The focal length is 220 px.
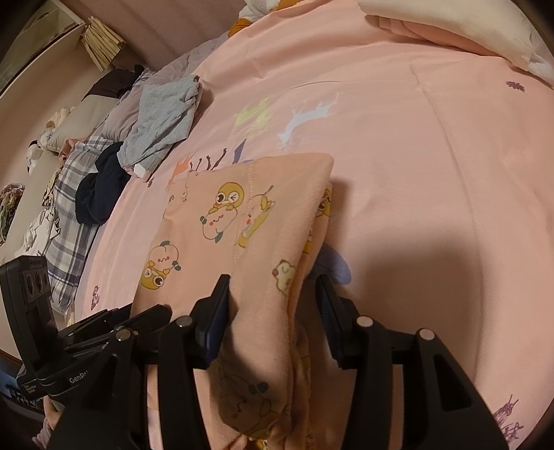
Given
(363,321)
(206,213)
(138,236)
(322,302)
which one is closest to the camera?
(363,321)

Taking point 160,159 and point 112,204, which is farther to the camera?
point 112,204

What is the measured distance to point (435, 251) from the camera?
9.1 centimetres

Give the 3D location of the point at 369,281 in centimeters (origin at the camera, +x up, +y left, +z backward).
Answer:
(-3.1, -5.1, -10.7)

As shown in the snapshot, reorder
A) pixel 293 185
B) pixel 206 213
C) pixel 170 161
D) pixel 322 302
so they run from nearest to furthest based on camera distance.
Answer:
pixel 322 302, pixel 293 185, pixel 206 213, pixel 170 161

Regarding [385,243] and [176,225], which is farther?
[176,225]

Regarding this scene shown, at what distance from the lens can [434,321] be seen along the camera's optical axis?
77 millimetres

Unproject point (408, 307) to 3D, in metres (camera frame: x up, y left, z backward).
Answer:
(-0.042, -0.066, -0.089)

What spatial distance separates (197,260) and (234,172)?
7.5 cm

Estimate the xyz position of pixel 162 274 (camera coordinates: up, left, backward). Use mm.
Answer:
(-44, 103, -170)

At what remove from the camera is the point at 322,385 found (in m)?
0.090

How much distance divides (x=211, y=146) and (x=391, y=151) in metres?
0.246

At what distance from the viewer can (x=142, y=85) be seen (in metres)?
0.649

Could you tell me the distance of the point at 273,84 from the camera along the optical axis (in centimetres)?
29.1

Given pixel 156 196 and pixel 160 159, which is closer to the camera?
pixel 156 196

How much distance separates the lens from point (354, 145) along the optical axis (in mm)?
154

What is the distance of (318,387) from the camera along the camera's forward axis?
9.0 centimetres

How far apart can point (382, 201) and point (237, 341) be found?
0.112 metres

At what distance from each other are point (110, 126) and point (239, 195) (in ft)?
2.621

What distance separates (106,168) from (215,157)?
17.37 inches

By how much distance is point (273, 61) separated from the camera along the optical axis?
12.03 inches

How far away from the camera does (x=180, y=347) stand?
0.200 ft

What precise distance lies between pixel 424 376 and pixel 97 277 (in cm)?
56.5
